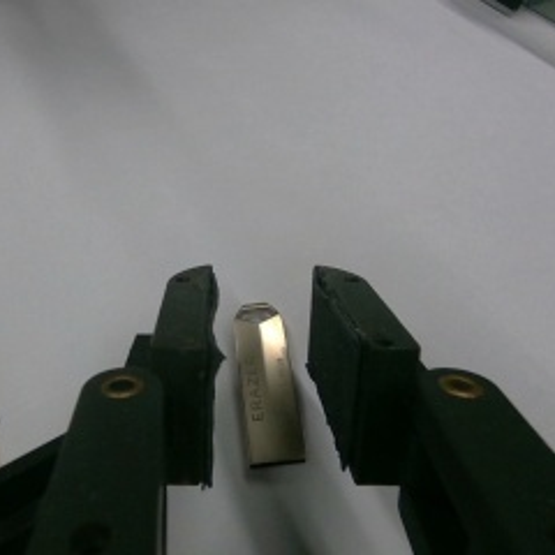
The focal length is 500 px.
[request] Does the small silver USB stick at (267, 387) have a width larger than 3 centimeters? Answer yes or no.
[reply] No.
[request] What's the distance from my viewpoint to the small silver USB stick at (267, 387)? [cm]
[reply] Around 11.3 centimeters.
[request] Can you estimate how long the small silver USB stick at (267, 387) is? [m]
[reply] About 0.037 meters.
